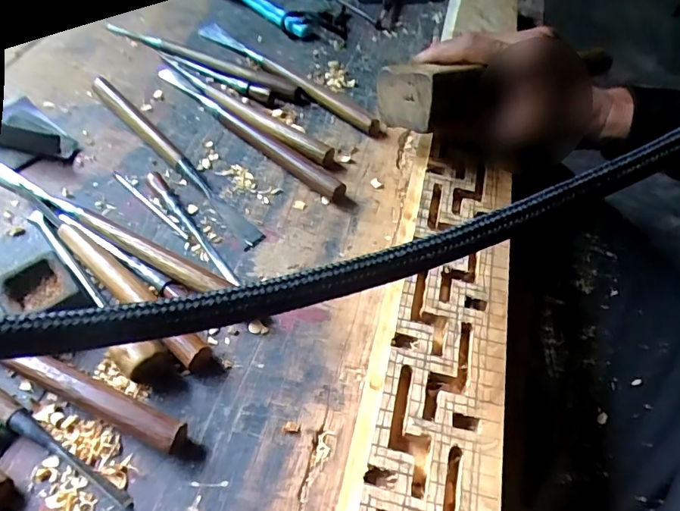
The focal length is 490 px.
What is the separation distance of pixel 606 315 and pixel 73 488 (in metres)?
0.443

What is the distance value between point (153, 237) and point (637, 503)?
1.392ft

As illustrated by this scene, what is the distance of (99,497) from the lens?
0.270 metres

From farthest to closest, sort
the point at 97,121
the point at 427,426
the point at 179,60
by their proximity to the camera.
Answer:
the point at 179,60
the point at 97,121
the point at 427,426

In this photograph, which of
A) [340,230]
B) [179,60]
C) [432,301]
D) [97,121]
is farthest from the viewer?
[179,60]

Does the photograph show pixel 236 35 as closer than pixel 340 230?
No

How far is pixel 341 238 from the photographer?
388mm

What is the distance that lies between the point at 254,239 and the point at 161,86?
22.7 cm

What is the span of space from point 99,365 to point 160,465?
0.079m

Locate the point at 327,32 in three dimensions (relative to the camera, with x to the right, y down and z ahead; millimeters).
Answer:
(-14, -256, 563)

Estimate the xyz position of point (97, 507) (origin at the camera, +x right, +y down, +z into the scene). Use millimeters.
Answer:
(-133, 138, 268)

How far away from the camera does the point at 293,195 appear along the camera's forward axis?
0.414 metres

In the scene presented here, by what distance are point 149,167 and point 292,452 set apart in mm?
278

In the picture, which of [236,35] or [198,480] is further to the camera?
[236,35]

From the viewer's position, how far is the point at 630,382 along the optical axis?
42.5 cm

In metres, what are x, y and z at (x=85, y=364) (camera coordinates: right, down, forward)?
(-0.165, 0.071, 0.318)

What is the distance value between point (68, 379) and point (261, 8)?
1.563 ft

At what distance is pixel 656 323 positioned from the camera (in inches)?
17.47

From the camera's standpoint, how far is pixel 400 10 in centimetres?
62.2

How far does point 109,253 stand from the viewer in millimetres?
360

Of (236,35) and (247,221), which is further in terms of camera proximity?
(236,35)

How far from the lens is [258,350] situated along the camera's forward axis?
32.8 cm

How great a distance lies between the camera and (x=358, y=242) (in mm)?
386
